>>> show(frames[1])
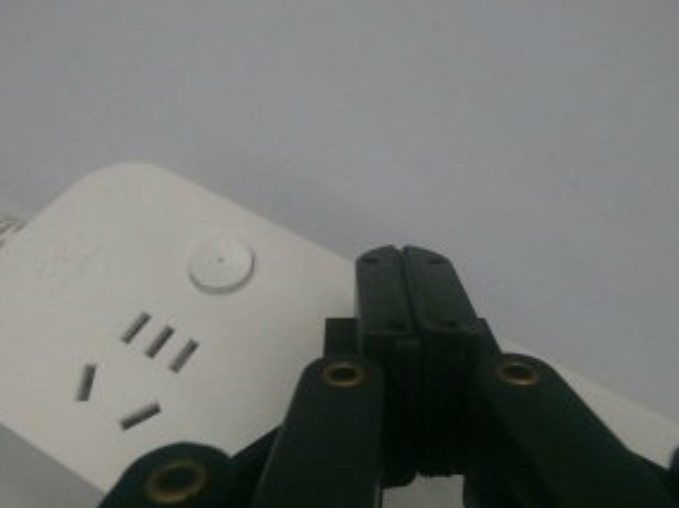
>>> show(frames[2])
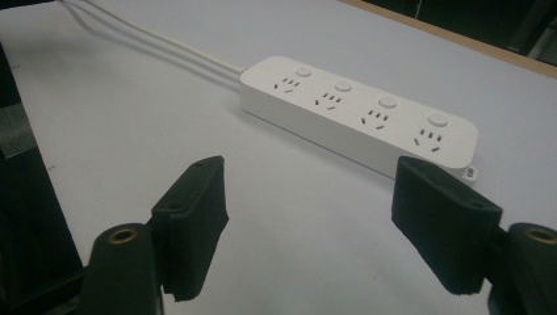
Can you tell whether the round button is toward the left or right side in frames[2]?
right

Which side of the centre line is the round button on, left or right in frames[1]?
left

